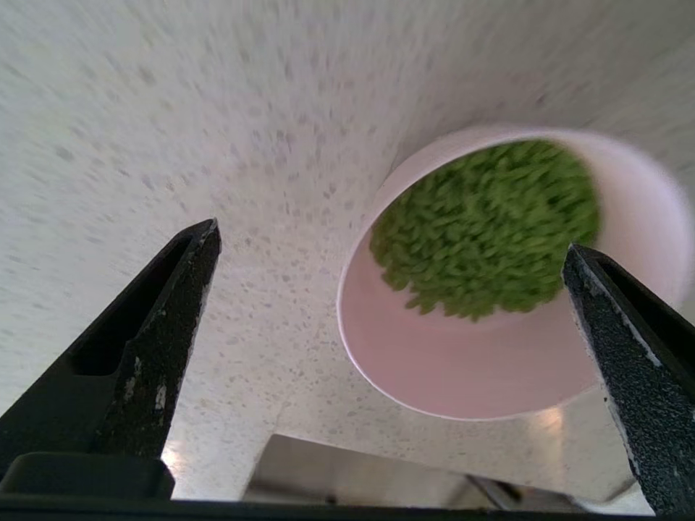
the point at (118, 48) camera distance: 15.5 cm
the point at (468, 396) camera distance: 18.4 cm
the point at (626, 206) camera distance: 16.7 cm
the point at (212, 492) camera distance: 28.8 cm
